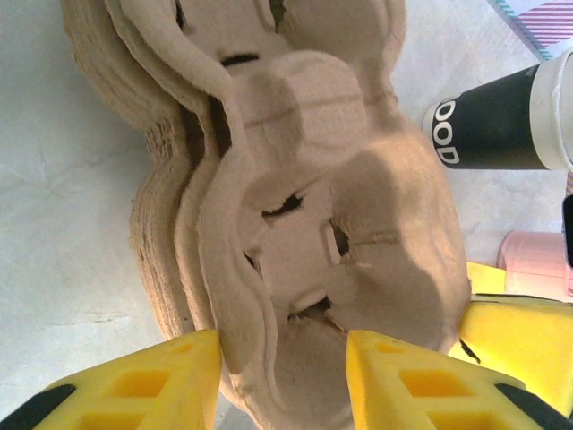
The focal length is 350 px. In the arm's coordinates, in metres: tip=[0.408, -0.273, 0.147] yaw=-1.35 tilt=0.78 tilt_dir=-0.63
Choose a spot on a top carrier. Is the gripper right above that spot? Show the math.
Top carrier: at (313, 206)
Going straight down, the gripper lands at: (149, 287)
Gap right in the image ≈ 0.033 m
Gap up in the image ≈ 0.040 m
Image right, in the arm's axes = (cos(yaw), sin(yaw)) = (cos(-1.35), sin(-1.35)) = (0.219, -0.976)
Image up, in the arm's axes = (-sin(yaw), cos(yaw)) = (0.976, 0.219)
Move = gap right * image right + gap up * image up = 0.033 * (0.219, -0.976) + 0.040 * (0.976, 0.219) = (0.046, -0.023) m
New position = tip + move = (0.408, -0.273) + (0.046, -0.023) = (0.454, -0.296) m
Length of the move = sqrt(0.046^2 + (-0.023)^2) = 0.051 m
Lined up (within 0.02 m)? 0.051 >= 0.02, so no
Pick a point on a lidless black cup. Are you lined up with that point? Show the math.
Lidless black cup: at (492, 121)
Going straight down, the gripper lands at: (149, 287)
Gap right in the image ≈ 0.232 m
Gap up in the image ≈ 0.112 m
Image right, in the arm's axes = (cos(yaw), sin(yaw)) = (cos(-1.35), sin(-1.35)) = (0.219, -0.976)
Image up, in the arm's axes = (-sin(yaw), cos(yaw)) = (0.976, 0.219)
Move = gap right * image right + gap up * image up = 0.232 * (0.219, -0.976) + 0.112 * (0.976, 0.219) = (0.160, -0.202) m
New position = tip + move = (0.408, -0.273) + (0.160, -0.202) = (0.568, -0.475) m
Length of the move = sqrt(0.160^2 + (-0.202)^2) = 0.258 m
Lined up (within 0.02 m)? 0.258 >= 0.02, so no
